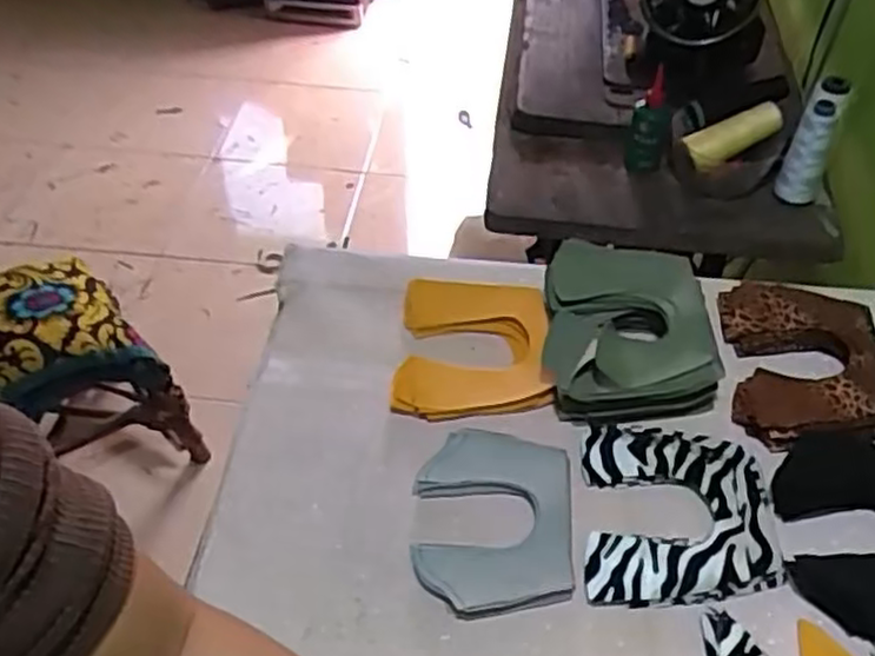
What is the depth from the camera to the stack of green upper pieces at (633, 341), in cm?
74.4
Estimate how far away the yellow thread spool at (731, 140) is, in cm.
92.4
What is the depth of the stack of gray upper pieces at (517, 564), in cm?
63.4
